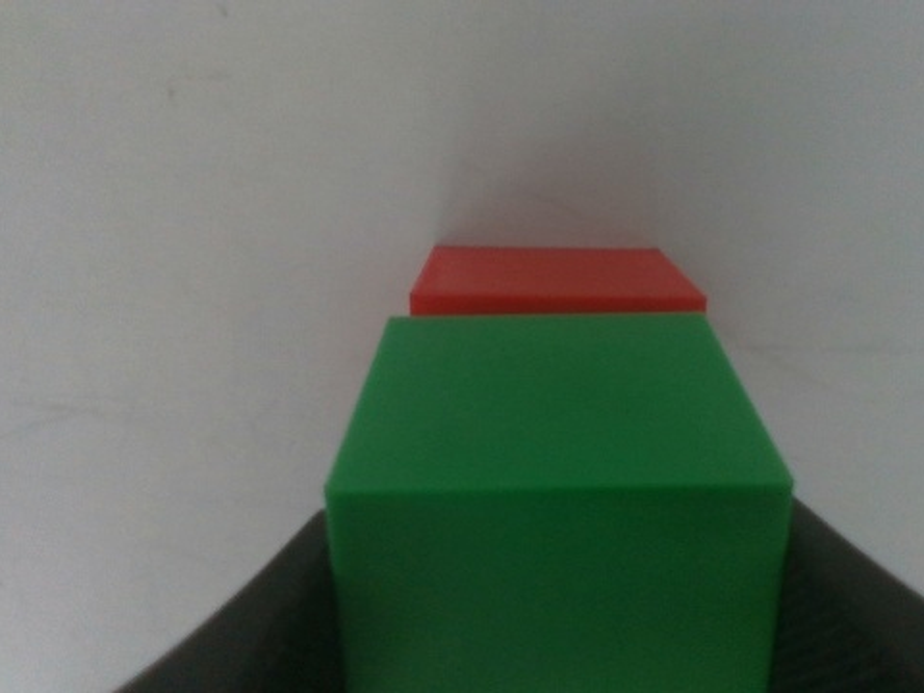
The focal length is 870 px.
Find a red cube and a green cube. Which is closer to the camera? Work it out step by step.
Red cube: at (559, 283), depth: about 16.0 cm
Green cube: at (555, 489), depth: about 9.3 cm
Comparison: 9.3 < 16.0
Closer to the camera: green cube
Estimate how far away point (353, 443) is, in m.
0.10
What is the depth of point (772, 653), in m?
0.10
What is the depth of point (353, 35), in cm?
17.8
